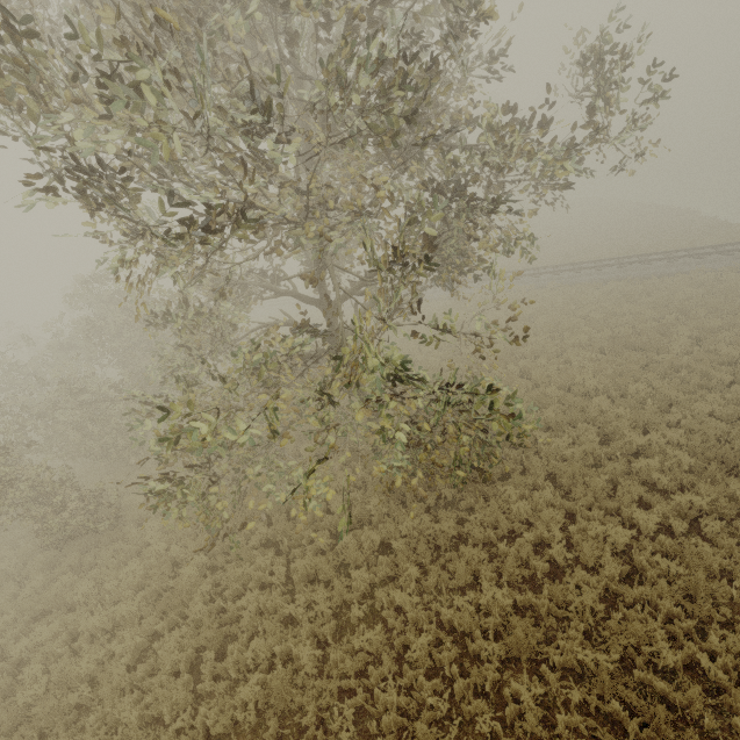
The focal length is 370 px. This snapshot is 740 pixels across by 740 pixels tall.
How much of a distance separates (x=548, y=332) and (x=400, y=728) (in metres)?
16.4

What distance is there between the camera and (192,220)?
405 cm

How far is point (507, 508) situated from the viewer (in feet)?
29.9

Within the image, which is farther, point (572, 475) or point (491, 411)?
point (572, 475)

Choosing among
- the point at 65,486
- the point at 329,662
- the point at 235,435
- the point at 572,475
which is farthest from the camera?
the point at 65,486

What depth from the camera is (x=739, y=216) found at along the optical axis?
103ft

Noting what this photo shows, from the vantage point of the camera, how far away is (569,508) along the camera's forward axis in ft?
29.5

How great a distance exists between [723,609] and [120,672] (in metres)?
11.5

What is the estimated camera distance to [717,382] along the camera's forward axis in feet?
39.6

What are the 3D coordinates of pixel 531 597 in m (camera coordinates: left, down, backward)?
(-3.12, 4.38, -7.17)

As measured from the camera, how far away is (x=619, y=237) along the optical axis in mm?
30938

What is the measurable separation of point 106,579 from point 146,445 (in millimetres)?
6242

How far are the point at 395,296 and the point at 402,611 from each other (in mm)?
6775

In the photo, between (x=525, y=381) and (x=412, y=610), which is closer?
(x=412, y=610)

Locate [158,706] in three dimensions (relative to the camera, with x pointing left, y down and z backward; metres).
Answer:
(3.93, 6.26, -6.91)

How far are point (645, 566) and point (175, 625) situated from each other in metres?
10.3

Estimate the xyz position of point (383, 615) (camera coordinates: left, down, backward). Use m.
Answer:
(-0.29, 5.00, -7.59)

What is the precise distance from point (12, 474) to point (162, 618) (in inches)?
230

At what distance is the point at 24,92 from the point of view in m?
3.69

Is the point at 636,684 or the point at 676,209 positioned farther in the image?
the point at 676,209

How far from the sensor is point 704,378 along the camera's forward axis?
39.0 ft

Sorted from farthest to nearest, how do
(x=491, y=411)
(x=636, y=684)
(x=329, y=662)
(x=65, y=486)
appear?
1. (x=65, y=486)
2. (x=329, y=662)
3. (x=636, y=684)
4. (x=491, y=411)
